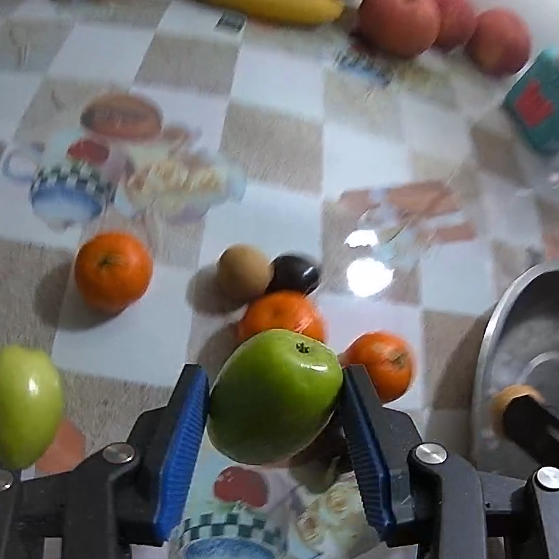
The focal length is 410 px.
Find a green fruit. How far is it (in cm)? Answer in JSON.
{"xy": [278, 386], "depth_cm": 10.1}
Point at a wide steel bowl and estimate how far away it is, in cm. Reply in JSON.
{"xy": [558, 335], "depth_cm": 26.2}
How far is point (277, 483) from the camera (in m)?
0.181
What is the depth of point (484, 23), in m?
0.343
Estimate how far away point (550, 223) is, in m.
0.304
